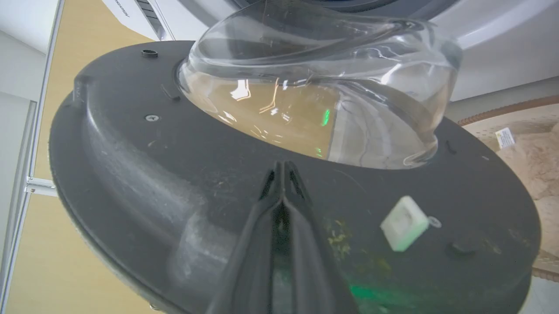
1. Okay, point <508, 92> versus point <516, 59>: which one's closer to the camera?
point <516, 59>
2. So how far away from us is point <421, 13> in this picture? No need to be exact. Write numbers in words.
twenty-nine centimetres
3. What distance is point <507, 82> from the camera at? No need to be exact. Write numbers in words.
thirty-nine centimetres
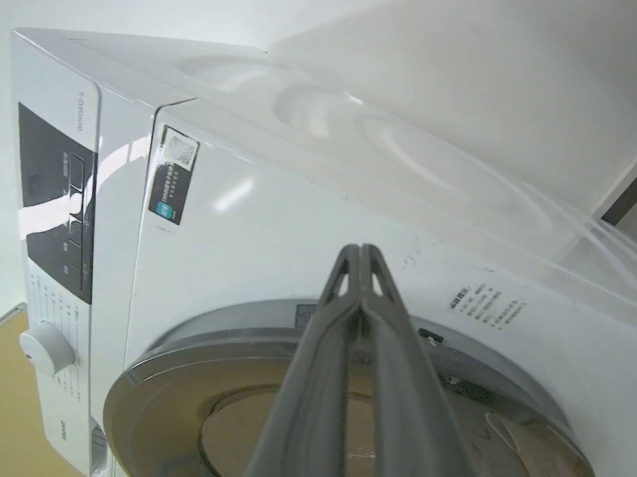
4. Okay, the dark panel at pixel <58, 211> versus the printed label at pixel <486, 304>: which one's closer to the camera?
the printed label
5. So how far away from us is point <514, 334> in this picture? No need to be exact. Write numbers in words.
twenty-two centimetres
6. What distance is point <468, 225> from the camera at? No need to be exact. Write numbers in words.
twenty-four centimetres
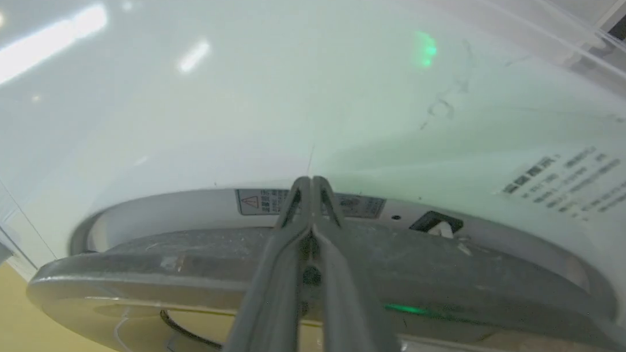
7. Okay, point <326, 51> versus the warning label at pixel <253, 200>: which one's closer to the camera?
point <326, 51>
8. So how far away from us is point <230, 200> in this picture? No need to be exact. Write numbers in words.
fifteen centimetres
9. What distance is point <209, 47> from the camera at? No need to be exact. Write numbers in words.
eight centimetres
